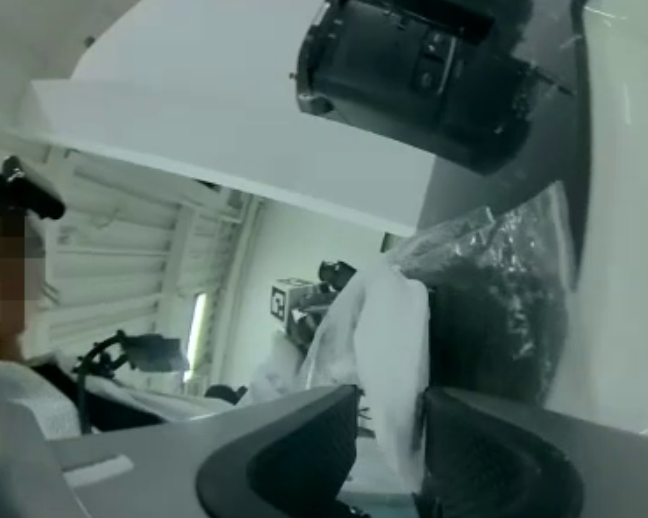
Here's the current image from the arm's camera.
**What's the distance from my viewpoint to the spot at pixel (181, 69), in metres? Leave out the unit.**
1.56

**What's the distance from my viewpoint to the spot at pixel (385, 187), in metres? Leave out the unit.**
0.71

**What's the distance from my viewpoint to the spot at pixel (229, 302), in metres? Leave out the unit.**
4.32

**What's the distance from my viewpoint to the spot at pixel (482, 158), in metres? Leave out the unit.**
0.20

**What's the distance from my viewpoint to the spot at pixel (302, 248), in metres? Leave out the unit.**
4.43

